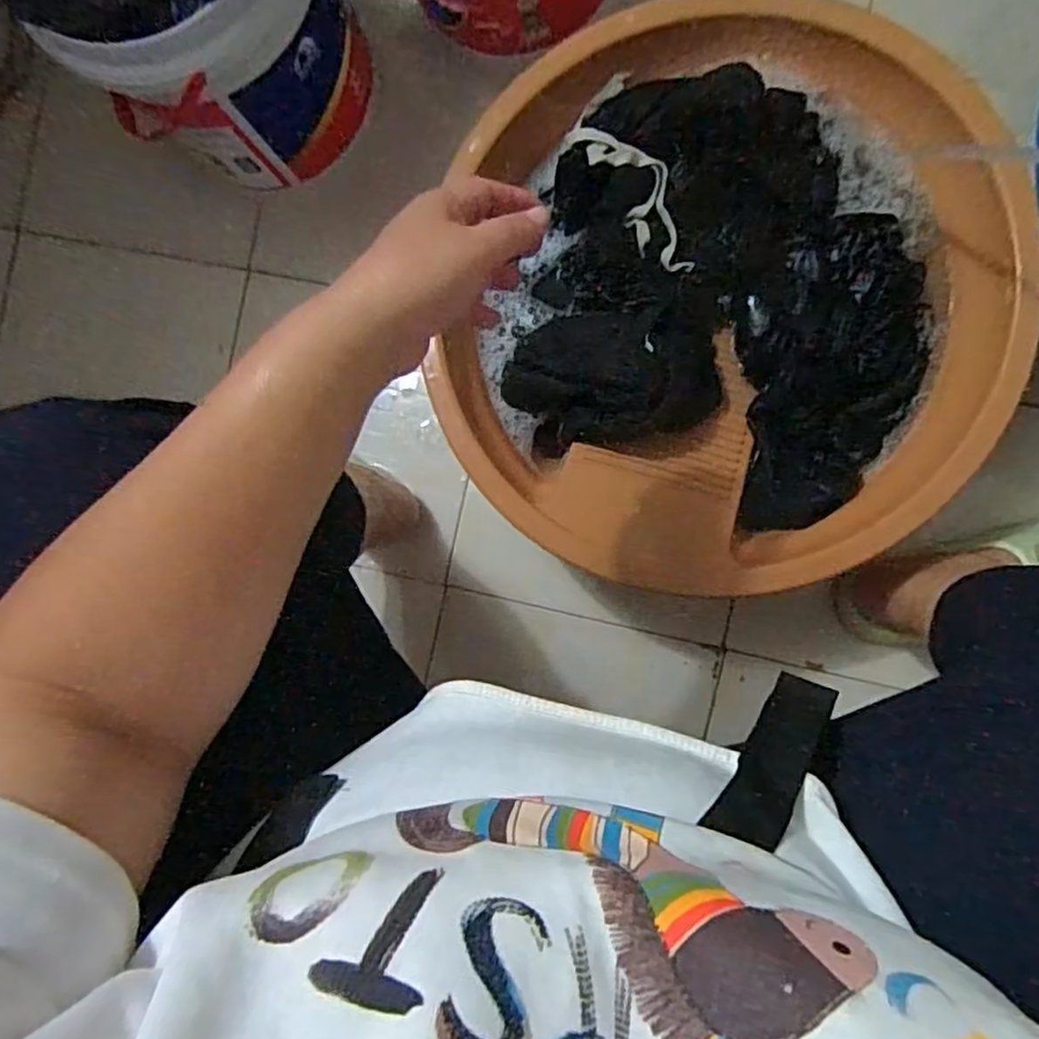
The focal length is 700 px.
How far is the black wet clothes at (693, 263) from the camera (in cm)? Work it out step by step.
Edges: (740, 62), (740, 534)
Physical size ≈ 41.4 cm
Size in the image = 534 − 62 = 472 px
Distance = focal length × physical size / size in the image = 700 × 41.4 / 472 = 61.4 cm
